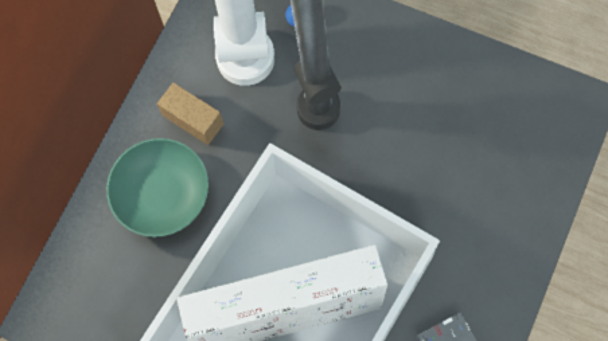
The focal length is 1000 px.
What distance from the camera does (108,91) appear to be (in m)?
2.248

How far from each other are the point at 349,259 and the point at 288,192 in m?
0.273

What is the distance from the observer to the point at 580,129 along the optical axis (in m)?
1.675

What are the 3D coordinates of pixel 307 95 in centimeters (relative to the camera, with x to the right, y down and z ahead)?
(0.5, -11.6, 155.0)

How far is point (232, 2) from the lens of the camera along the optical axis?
1492 millimetres

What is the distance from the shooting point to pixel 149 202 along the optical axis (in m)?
1.655

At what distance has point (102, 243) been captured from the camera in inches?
64.58

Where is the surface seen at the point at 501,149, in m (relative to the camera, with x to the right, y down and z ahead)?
(0.327, -0.035, 1.669)

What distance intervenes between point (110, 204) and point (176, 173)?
0.123 meters

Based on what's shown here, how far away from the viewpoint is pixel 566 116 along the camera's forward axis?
5.522ft

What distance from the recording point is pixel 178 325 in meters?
1.592

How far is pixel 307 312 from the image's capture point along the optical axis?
4.726 feet

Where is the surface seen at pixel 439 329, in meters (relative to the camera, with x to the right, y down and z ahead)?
(0.208, 0.245, 1.555)

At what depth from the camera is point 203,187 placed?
64.43 inches
